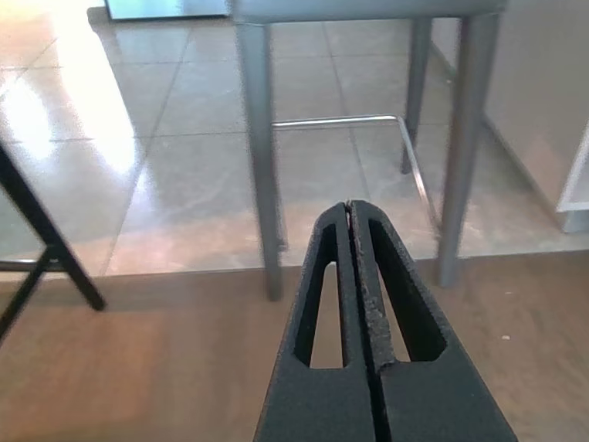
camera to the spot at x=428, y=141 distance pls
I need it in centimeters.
That's 145.0 centimeters.

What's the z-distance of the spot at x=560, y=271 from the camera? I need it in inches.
I'd estimate 40.0 inches.

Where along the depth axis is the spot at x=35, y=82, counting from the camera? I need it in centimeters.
Around 188.0 centimeters.

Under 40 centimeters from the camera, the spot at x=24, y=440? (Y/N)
N.

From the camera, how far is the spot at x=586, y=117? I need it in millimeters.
It's 893 millimeters away.

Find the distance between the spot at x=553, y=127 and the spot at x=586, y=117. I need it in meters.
About 0.120 meters, straight-line.

